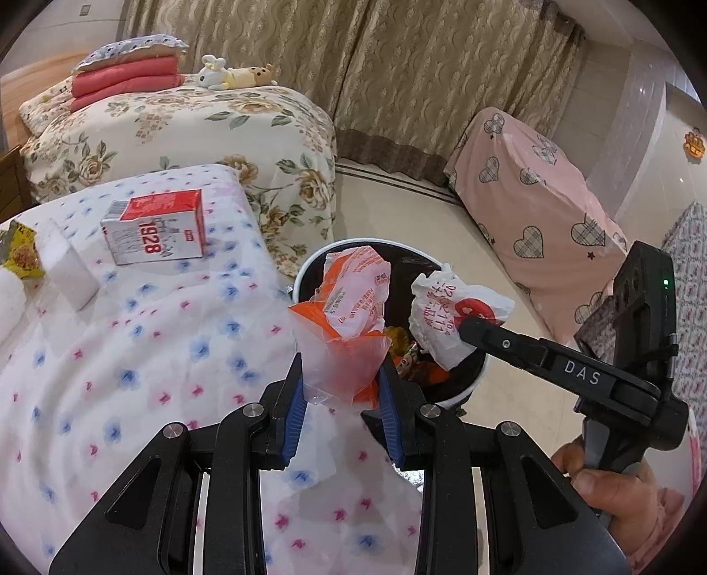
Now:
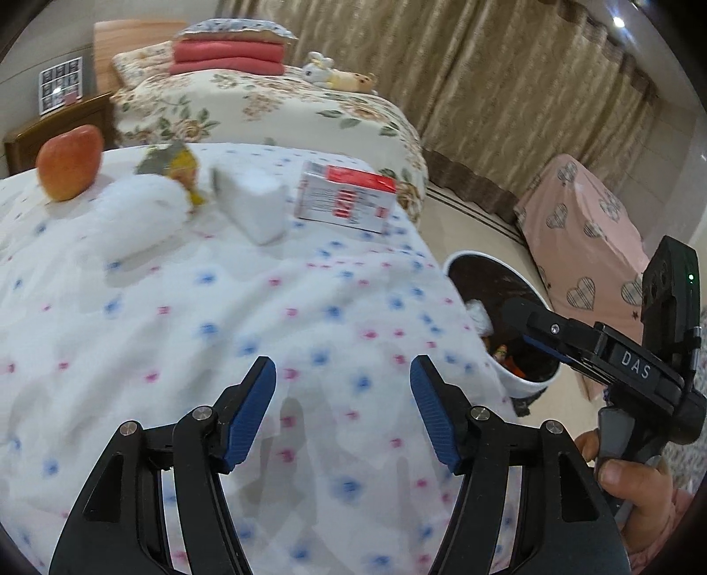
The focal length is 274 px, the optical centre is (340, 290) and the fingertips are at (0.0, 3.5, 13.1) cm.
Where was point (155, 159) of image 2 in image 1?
[4, 243]
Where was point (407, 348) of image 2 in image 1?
[205, 410]
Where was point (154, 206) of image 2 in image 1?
out of view
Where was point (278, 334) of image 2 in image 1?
[83, 409]
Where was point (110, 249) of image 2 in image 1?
out of view
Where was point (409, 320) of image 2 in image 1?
[214, 369]
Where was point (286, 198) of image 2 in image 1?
[76, 260]
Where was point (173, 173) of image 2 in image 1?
[15, 254]
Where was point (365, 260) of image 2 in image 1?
[164, 304]
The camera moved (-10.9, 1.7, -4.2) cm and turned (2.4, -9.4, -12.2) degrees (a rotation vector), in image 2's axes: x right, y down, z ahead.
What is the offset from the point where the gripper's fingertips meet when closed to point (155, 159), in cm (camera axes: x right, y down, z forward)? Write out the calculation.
Same point in image 1: (4, 243)
Lens distortion: too large to triangulate
Estimated depth ≈ 17.4 cm
Right of the camera ≈ -15.8 cm
Down from the camera ≈ -11.3 cm
Offset = (right, down, depth) - fingertips = (-15.8, -11.3, 17.4) - (0.0, 3.5, 13.1) = (-15.8, -14.8, 4.3) cm
Between the fingers? no
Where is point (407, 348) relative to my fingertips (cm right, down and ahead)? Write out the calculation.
Same point in image 1: (205, 410)
Lens distortion: too large to triangulate
Estimated depth ≈ 17.5 cm
Right of the camera ≈ 4.4 cm
Down from the camera ≈ 3.8 cm
Offset = (right, down, depth) - fingertips = (4.4, 3.8, 17.5) - (0.0, 3.5, 13.1) = (4.4, 0.3, 4.4) cm
Between the fingers? no
